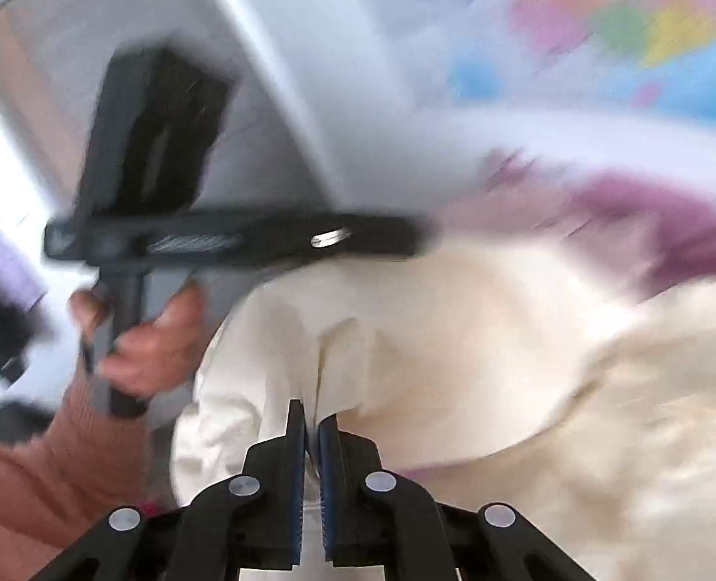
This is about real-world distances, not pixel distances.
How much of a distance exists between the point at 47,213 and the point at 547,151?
156.5 centimetres

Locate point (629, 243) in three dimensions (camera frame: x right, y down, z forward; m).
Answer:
(0.340, -0.062, 0.389)

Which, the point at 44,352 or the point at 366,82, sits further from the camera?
the point at 44,352

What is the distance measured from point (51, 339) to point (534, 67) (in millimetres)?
1793

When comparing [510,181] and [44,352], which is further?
[44,352]

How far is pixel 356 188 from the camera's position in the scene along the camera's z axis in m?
1.278

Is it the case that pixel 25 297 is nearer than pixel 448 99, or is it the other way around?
pixel 448 99

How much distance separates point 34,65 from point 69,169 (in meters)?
0.481

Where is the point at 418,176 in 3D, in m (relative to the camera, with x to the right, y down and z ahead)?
(0.144, -0.264, 0.866)

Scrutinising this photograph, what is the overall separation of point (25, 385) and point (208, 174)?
1.280 meters

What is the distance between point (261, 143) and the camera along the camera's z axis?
1.371 metres

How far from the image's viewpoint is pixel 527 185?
0.536 metres

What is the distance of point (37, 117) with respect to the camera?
957 mm

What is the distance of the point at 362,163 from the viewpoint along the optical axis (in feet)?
3.590

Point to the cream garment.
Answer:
(525, 407)

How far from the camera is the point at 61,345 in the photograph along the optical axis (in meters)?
1.267

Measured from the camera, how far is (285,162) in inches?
56.66

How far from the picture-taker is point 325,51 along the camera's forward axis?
0.817 metres
